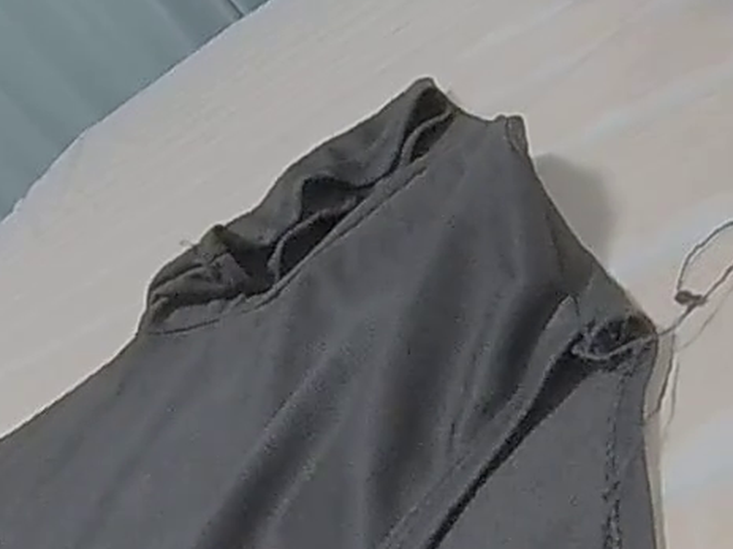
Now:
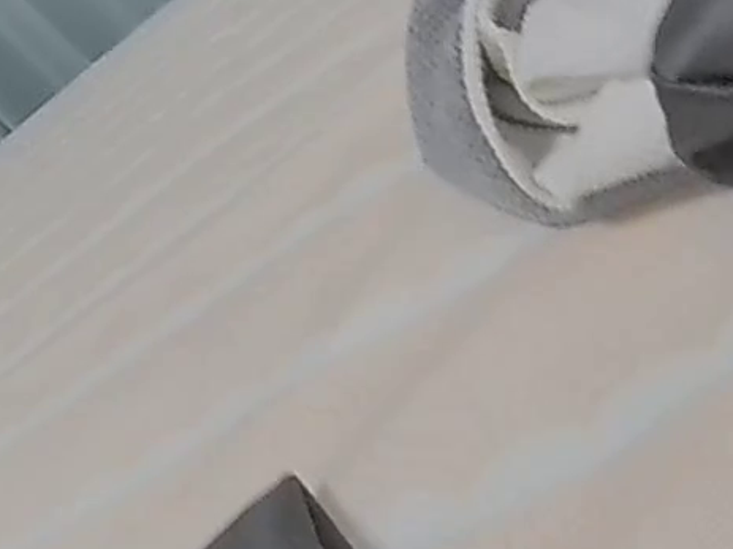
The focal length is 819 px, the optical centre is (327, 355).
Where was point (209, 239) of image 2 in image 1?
[407, 33]
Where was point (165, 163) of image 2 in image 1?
[382, 5]
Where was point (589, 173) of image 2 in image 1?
out of view
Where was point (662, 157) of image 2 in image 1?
out of view
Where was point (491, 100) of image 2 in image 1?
out of view
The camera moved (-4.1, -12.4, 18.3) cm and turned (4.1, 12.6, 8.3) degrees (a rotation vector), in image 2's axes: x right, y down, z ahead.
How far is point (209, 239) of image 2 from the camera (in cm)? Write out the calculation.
Match in image 1: (407, 33)
Lens distortion: too large to triangulate
Estimated depth ≈ 35.4 cm
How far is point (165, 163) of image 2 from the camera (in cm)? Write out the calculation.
Match in image 1: (382, 5)
Lens distortion: too large to triangulate
Estimated depth ≈ 48.6 cm
